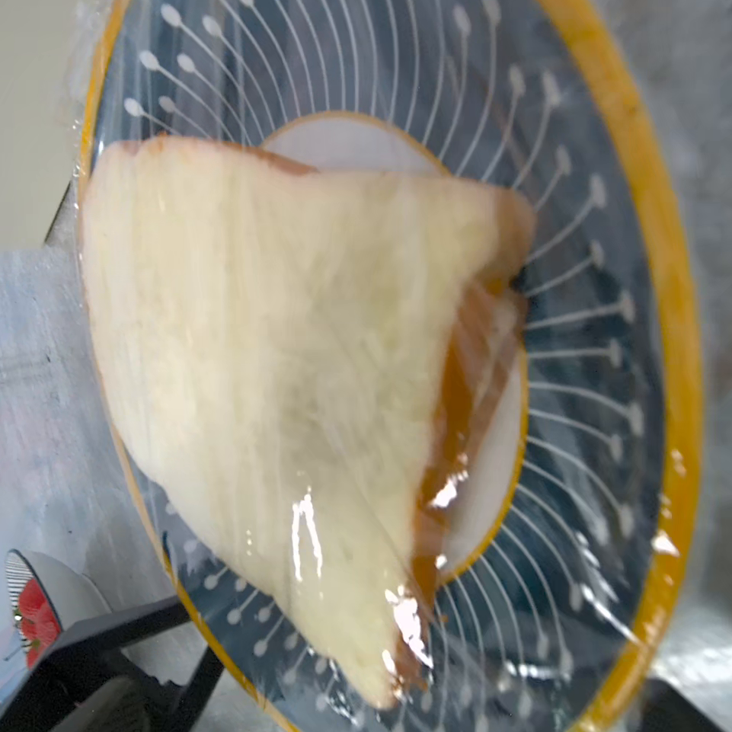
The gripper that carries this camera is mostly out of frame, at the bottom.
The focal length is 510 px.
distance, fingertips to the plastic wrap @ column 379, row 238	8 cm
